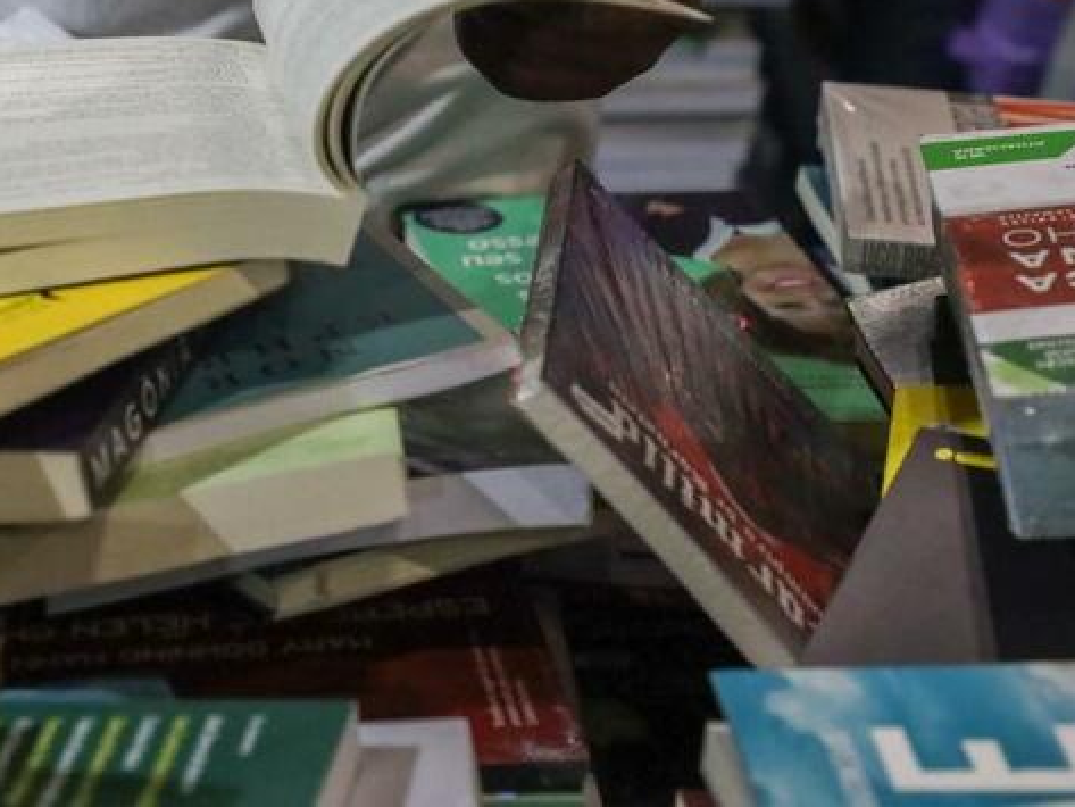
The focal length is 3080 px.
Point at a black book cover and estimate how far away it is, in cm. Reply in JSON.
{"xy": [687, 426], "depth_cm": 95.8}
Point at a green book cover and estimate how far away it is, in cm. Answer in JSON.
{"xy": [698, 253], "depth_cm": 116.8}
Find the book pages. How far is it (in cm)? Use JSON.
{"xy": [85, 128], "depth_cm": 98.2}
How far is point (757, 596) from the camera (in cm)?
91.7
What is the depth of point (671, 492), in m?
0.914
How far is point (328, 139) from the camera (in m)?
0.944
